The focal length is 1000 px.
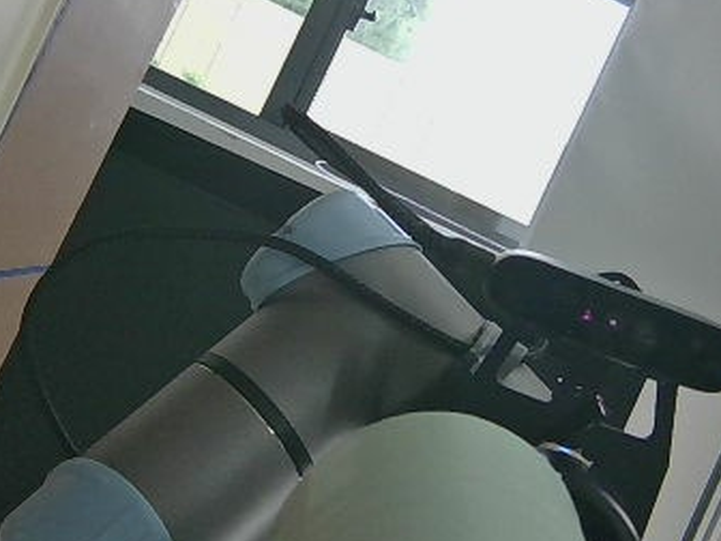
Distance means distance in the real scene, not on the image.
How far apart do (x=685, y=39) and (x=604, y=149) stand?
0.341 meters

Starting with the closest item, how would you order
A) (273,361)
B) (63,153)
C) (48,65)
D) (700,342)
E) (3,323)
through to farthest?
(700,342), (273,361), (48,65), (63,153), (3,323)

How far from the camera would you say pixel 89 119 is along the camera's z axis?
113.6 centimetres

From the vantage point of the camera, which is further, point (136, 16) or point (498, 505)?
point (136, 16)

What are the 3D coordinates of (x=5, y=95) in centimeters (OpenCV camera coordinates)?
(-29.8, -14.7, 83.1)

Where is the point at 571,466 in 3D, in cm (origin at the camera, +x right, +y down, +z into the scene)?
(7.3, 6.8, 35.1)

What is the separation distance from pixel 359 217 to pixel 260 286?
2.25 inches

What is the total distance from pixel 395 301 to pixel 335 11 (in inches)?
94.05

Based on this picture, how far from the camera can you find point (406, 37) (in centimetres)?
273.5

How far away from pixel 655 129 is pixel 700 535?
1372 mm

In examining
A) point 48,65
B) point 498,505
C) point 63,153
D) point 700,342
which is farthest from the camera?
point 63,153

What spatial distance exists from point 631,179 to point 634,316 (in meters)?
2.168

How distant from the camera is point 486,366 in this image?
0.424 m

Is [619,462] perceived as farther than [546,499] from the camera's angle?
Yes

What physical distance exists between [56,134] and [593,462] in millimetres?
806

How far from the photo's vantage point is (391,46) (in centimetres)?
273.7

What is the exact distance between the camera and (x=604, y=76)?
2.456 meters

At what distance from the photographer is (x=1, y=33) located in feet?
2.523

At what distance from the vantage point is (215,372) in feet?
1.372

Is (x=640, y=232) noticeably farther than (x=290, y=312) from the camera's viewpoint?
Yes

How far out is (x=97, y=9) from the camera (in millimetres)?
983

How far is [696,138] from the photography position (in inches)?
96.71

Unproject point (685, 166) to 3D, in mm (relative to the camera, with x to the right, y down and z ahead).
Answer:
(806, -258, 2460)
